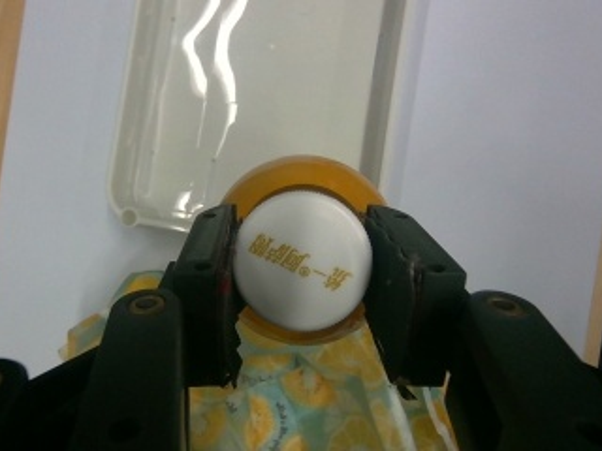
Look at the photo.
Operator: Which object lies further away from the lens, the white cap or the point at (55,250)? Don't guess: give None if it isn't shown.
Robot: the point at (55,250)
